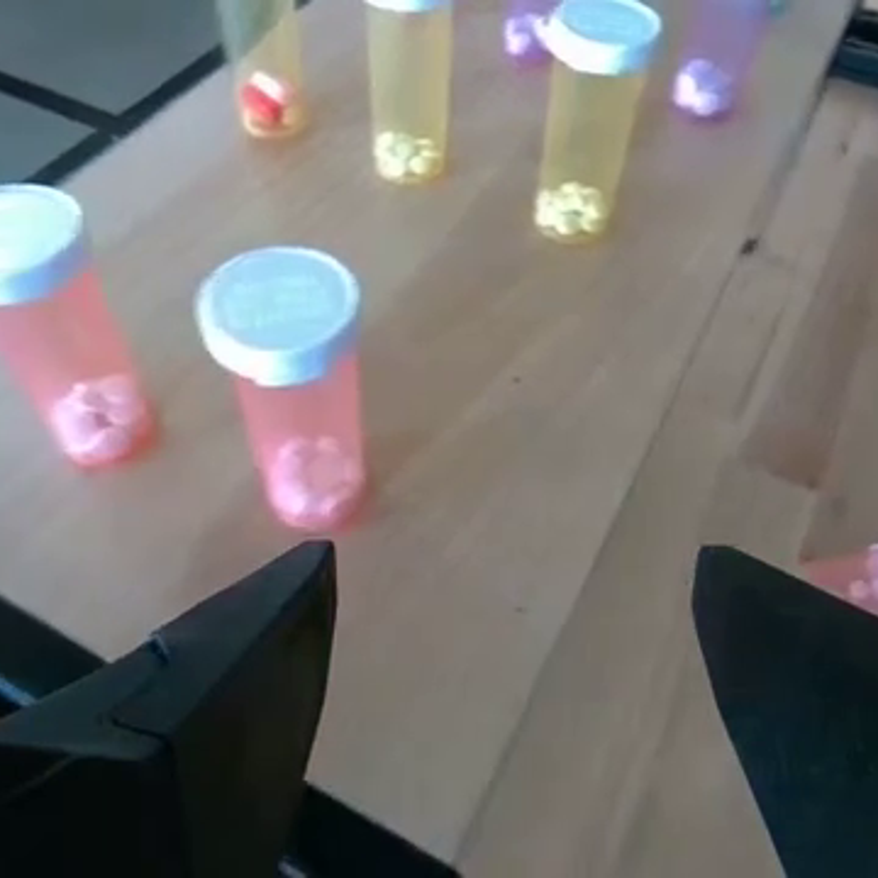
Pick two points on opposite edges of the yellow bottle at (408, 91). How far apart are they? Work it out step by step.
Real size: about 2.3 cm
Edge pixels: (371, 91), (447, 91)
Apparent size = 447 - 371 = 76 px
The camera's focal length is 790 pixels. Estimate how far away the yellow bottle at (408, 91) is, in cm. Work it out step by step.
Depth = focal length * real size / apparent size = 790 * 2.3 / 76 = 23.9 cm
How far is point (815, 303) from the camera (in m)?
0.438
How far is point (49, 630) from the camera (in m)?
0.129
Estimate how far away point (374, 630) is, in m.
0.164
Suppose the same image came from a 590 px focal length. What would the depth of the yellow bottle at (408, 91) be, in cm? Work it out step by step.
Depth = focal length * real size / apparent size = 590 * 2.3 / 76 = 17.9 cm
